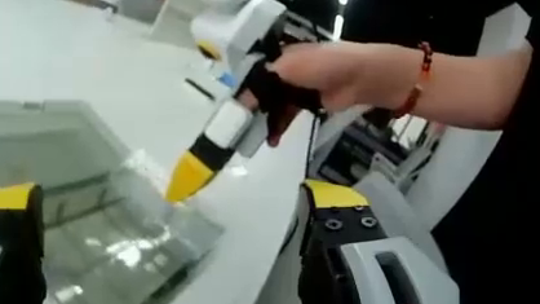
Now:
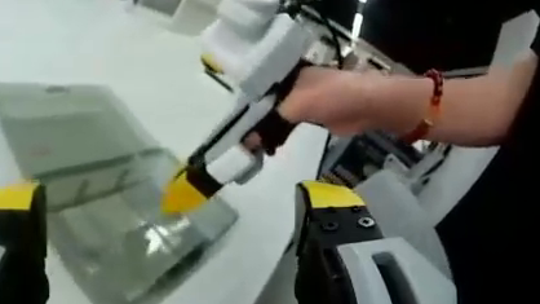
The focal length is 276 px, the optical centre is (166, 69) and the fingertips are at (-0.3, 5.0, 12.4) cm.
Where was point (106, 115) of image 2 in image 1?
[83, 132]
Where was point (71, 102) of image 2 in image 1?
[48, 119]
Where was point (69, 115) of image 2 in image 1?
[45, 133]
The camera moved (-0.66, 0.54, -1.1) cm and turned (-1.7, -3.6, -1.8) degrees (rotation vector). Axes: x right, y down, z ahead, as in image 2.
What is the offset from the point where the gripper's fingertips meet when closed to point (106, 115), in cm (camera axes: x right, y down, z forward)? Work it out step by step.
Match in image 1: (83, 132)
Lens distortion: small
With the camera's turn undone = (83, 132) rotated by (1.7, 3.6, 1.8) degrees = (100, 120)
Shift in x = 100 − 106 = -6 px, too small to triangulate
Depth ≈ 32.8 cm
Right of the camera ≈ -7.3 cm
Down from the camera ≈ 5.7 cm
Offset = (right, down, depth) − fingertips = (-7.3, 5.7, 32.8) − (-0.3, 5.0, 12.4) = (-7.0, 0.7, 20.4) cm
Between the fingers? no
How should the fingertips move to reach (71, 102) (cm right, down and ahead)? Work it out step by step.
Match in image 1: (48, 119)
Lens distortion: small
With the camera's turn undone = (48, 119) rotated by (1.7, 3.6, 1.8) degrees = (67, 106)
Shift in x = 67 − 71 = -4 px, too small to triangulate
Depth ≈ 31.2 cm
Right of the camera ≈ -11.2 cm
Down from the camera ≈ 4.0 cm
Offset = (right, down, depth) − fingertips = (-11.2, 4.0, 31.2) − (-0.3, 5.0, 12.4) = (-10.9, -1.0, 18.8) cm
Between the fingers? no
